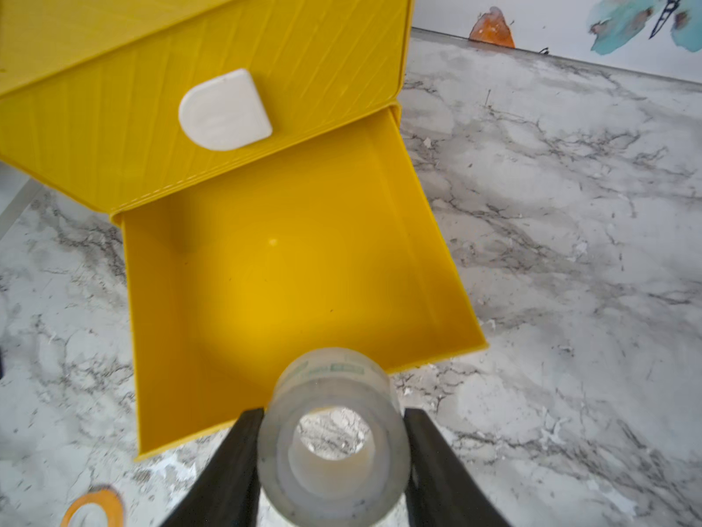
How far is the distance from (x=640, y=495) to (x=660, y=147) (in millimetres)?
302

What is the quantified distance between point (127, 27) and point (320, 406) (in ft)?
0.445

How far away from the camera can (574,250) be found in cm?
30.0

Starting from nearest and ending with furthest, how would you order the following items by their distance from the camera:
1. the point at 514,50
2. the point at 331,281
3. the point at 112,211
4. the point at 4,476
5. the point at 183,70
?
1. the point at 183,70
2. the point at 112,211
3. the point at 331,281
4. the point at 4,476
5. the point at 514,50

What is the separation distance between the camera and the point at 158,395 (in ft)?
0.521

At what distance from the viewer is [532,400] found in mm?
263

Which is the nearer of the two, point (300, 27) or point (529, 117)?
point (300, 27)

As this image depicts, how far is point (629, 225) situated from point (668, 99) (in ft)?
0.514

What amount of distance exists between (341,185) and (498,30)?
1.084 feet

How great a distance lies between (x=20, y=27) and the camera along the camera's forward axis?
4.22 inches

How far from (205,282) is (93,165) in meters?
0.107

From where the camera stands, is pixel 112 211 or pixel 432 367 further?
pixel 432 367

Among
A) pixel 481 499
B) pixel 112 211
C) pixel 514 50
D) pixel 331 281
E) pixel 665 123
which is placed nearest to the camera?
pixel 481 499

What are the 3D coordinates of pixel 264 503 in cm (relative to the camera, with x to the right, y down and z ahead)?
(-2.0, 5.0, 6.5)

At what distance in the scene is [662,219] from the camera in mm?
305

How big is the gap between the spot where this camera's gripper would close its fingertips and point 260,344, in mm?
126

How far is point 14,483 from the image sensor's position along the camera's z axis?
0.839 feet

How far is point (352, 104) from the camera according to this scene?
16.5 cm

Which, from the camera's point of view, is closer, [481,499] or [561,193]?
[481,499]

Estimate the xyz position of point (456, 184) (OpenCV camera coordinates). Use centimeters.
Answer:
(11.1, -7.9, 32.7)

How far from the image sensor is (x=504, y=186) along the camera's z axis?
1.062 feet

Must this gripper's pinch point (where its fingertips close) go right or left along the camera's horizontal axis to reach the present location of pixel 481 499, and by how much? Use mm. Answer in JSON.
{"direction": "right", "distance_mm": 30}

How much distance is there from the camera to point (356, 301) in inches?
8.32

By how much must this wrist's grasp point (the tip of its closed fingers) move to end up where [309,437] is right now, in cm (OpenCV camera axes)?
(-3.0, 9.3, 16.4)

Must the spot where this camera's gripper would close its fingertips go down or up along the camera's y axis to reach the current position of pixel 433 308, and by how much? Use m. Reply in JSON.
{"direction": "up", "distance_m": 0.022}

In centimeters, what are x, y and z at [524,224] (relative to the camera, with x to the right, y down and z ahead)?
(17.1, -3.7, 31.0)
